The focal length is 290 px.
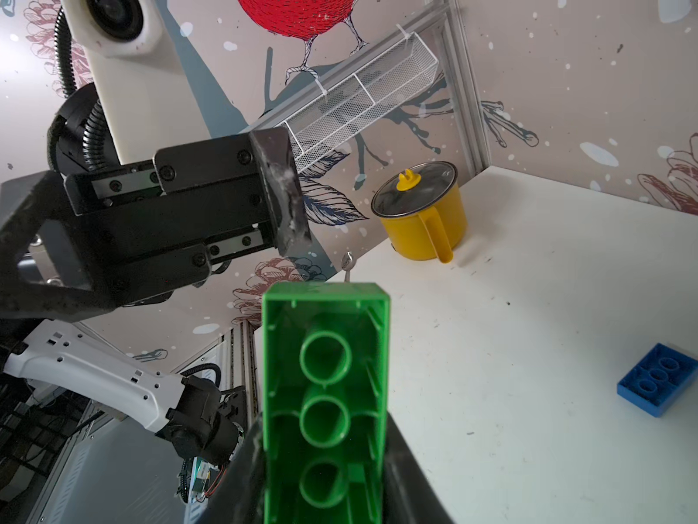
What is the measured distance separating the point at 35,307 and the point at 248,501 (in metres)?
0.087

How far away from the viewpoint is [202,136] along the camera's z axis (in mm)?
160

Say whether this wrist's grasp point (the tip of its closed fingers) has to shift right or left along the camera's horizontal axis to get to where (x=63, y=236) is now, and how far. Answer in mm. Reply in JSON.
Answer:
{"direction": "left", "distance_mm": 115}

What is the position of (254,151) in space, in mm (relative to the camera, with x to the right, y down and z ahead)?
(-52, -56, 155)

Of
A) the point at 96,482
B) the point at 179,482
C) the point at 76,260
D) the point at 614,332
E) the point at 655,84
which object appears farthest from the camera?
the point at 96,482

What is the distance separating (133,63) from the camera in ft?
0.424

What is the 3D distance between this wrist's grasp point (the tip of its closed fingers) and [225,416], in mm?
540

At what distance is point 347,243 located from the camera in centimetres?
78.2

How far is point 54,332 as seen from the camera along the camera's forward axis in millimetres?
332

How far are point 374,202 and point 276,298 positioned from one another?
57.3 centimetres

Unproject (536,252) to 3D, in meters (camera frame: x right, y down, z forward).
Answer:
(0.308, -0.016, 0.517)

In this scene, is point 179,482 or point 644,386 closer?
point 644,386

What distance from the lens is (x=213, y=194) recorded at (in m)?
0.158

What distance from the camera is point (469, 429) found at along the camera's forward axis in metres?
0.377

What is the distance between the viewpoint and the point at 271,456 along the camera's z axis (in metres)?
0.075

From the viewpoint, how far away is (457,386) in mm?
419

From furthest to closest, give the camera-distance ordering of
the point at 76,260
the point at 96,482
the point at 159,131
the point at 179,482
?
1. the point at 96,482
2. the point at 179,482
3. the point at 159,131
4. the point at 76,260

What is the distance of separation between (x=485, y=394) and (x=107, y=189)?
438mm

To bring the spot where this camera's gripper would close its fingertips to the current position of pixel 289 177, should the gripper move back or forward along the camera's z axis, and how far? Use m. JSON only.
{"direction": "forward", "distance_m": 0.030}

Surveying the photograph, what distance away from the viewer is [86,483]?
60.3 centimetres

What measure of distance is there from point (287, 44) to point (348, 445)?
0.658 metres

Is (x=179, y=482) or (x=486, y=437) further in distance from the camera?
(x=179, y=482)

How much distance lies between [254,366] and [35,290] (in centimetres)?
58.7

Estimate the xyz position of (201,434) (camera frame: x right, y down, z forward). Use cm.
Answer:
(-22.1, 23.9, 42.1)

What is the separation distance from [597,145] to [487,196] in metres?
0.190

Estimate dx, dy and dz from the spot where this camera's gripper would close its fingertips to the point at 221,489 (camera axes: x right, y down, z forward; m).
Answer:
(-0.021, -0.003, -0.032)

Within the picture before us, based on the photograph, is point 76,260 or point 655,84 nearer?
point 76,260
